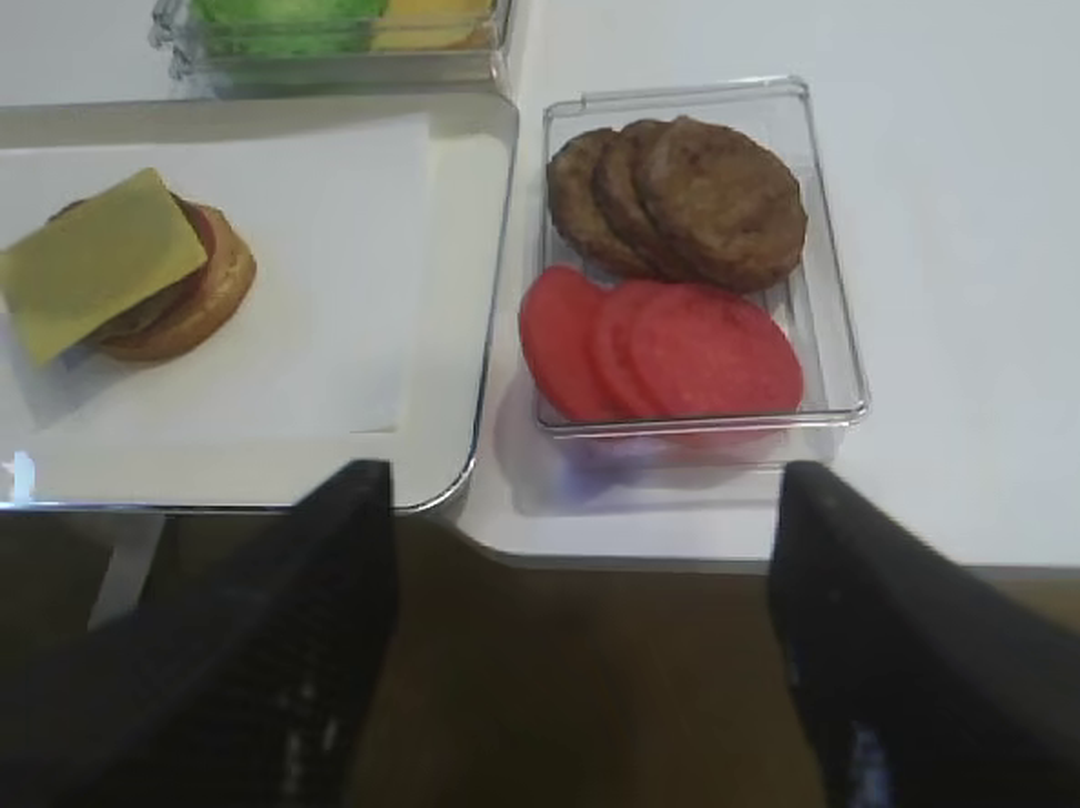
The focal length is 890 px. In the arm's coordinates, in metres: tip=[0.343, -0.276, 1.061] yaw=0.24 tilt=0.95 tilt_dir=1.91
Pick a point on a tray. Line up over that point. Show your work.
Tray: at (264, 466)
Where the gripper would land: (671, 767)
Error right in the image ~ -0.180 m
Error up in the image ~ 0.127 m
Image right, in the arm's axes = (cos(yaw), sin(yaw)) = (cos(0.24), sin(0.24)) = (0.971, 0.238)
Image up, in the arm's axes = (-sin(yaw), cos(yaw)) = (-0.238, 0.971)
Move = error right * image right + error up * image up = -0.180 * (0.971, 0.238) + 0.127 * (-0.238, 0.971) = (-0.205, 0.080) m
Target = tip + move = (0.343, -0.276) + (-0.205, 0.080) = (0.138, -0.196) m
Length of the move = sqrt((-0.205)**2 + 0.080**2) = 0.220 m
Lined up to begin with (within 0.02 m)? 0.220 >= 0.02, so no
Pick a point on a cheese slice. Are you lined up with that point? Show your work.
Cheese slice: at (122, 244)
Where the gripper would land: (671, 767)
Error right in the image ~ -0.255 m
Error up in the image ~ 0.232 m
Image right, in the arm's axes = (cos(yaw), sin(yaw)) = (cos(0.24), sin(0.24)) = (0.971, 0.238)
Image up, in the arm's axes = (-sin(yaw), cos(yaw)) = (-0.238, 0.971)
Move = error right * image right + error up * image up = -0.255 * (0.971, 0.238) + 0.232 * (-0.238, 0.971) = (-0.303, 0.165) m
Target = tip + move = (0.343, -0.276) + (-0.303, 0.165) = (0.040, -0.111) m
Length of the move = sqrt((-0.303)**2 + 0.165**2) = 0.345 m
Lined up (within 0.02 m)? 0.345 >= 0.02, so no
